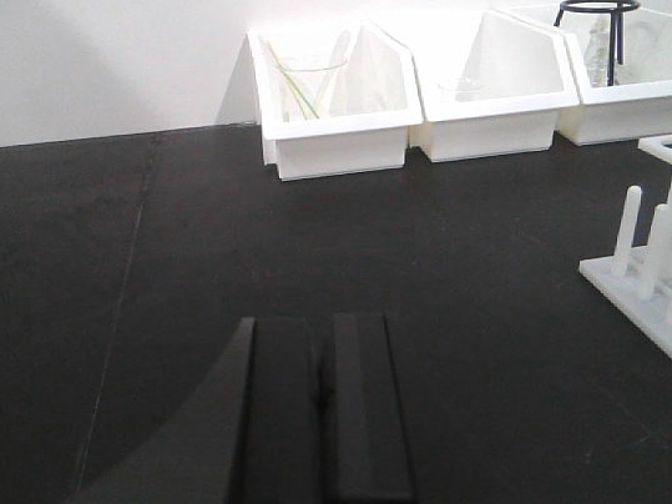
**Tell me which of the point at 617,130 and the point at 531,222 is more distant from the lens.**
The point at 617,130 is further away.

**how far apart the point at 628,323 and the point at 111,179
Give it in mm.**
About 502 millimetres.

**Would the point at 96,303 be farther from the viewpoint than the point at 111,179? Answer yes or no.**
no

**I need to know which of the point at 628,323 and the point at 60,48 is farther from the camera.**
Farther: the point at 60,48

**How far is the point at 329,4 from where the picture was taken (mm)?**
Maybe 737 millimetres.

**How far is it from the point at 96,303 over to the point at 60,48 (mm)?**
Looks like 412 millimetres.

